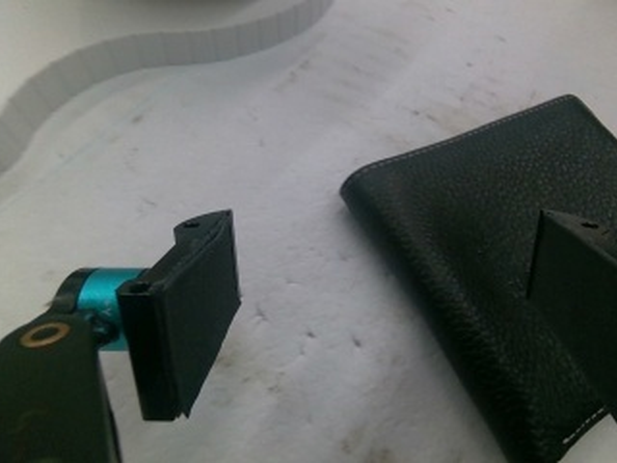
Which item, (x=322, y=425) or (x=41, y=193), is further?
(x=41, y=193)

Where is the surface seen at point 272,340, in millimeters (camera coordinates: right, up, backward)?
(-10, -32, -126)

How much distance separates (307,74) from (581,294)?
0.146 meters

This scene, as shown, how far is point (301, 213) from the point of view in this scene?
0.488 ft

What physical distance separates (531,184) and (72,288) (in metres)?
0.137

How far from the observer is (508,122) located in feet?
0.503

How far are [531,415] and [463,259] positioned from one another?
45mm

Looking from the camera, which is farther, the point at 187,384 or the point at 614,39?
the point at 614,39

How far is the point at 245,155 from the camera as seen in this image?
0.161 metres

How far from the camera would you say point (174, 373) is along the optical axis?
2.86 inches

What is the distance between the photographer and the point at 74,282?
8.4 centimetres

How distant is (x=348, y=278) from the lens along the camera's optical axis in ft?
0.449

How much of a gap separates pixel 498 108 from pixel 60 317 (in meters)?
0.180

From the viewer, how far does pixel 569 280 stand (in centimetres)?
8.2

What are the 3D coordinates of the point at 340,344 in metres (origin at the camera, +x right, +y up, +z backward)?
(0.010, -0.034, -0.126)

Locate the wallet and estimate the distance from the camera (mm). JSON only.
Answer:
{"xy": [506, 240], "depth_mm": 127}

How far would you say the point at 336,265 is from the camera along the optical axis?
0.139m

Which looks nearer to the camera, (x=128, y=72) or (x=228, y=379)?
(x=228, y=379)
